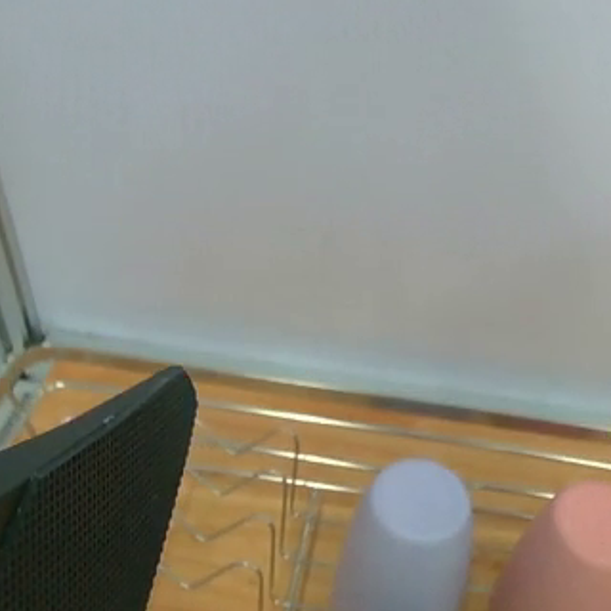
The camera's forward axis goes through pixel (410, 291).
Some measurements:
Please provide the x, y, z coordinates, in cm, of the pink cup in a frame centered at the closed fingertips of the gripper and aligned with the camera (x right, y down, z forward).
[8.1, 13.7, 23.4]
